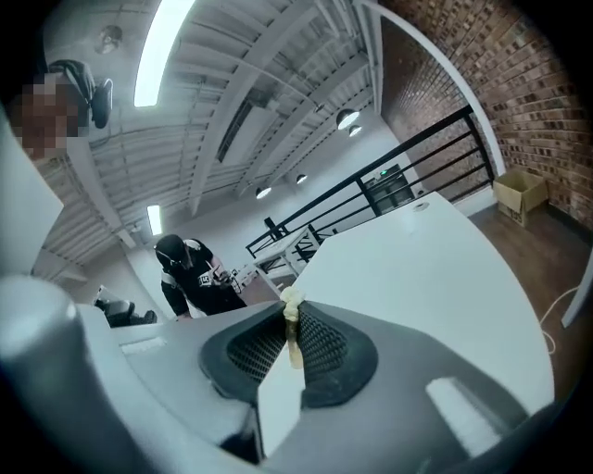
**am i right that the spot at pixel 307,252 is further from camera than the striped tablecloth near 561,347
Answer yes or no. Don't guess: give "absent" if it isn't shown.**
absent

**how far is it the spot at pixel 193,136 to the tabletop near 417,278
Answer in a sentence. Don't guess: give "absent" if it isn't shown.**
In the real scene, the spot at pixel 193,136 and the tabletop near 417,278 are separated by 275 centimetres, point to point.

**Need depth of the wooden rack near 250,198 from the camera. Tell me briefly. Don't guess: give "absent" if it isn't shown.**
absent

